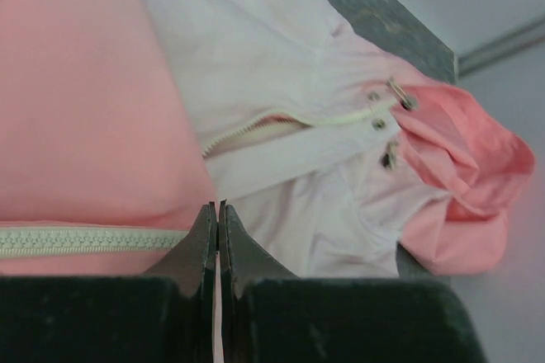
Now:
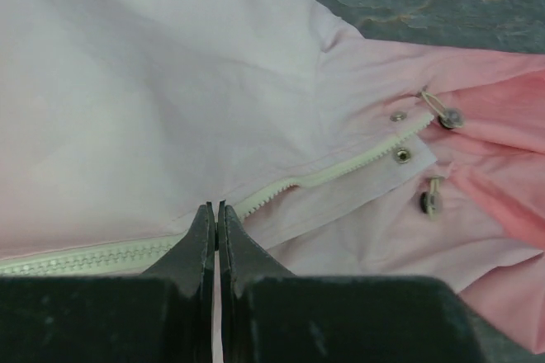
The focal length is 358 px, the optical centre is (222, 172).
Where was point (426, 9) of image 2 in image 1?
[353, 23]
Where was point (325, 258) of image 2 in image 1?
[289, 186]
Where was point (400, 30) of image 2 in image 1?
hidden
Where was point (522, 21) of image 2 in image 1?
[407, 50]
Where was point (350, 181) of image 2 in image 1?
[309, 131]
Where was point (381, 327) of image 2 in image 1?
on the gripper
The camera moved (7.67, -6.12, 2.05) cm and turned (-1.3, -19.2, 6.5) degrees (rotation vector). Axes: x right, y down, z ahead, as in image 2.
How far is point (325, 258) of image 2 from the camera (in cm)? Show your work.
Same point in image 1: (289, 186)
Lens distortion: small
Without the rotation = (289, 186) rotated by (1.3, 19.2, -6.5) degrees = (428, 163)
Shift in x = 428 - 325 = 103 px
Pixels from centre = 428 - 222 = 206 px
Depth = (focal length · move right - pixels from centre · move ahead) / shift = (358 · 7.67 - 206 · 2.05) / 103 = (2745.86 - 422.3) / 103 = 2323.56 / 103 = 22.6 cm
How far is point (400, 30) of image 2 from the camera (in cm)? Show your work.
Same point in image 1: hidden, so can't triangulate
Depth by eye ≈ 32.6 cm
